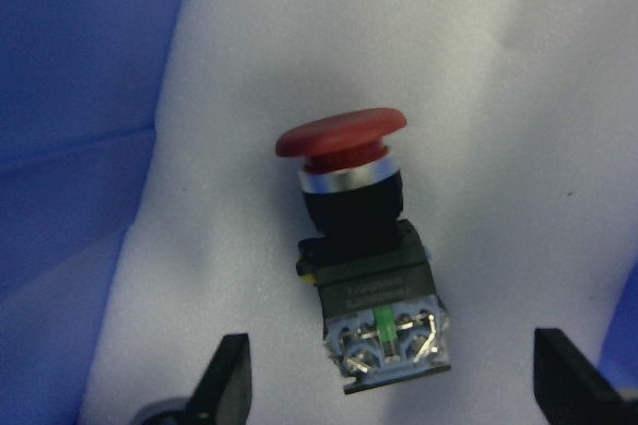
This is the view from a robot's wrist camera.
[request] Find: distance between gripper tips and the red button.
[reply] 2.7 inches.
